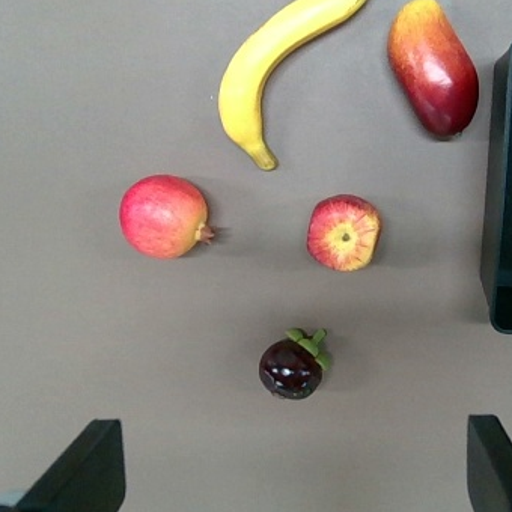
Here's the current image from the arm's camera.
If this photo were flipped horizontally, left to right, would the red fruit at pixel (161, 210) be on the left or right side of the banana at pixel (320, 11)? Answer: Right
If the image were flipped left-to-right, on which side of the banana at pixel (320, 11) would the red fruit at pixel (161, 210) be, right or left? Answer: Right
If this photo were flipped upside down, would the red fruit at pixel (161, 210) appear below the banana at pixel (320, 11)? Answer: No
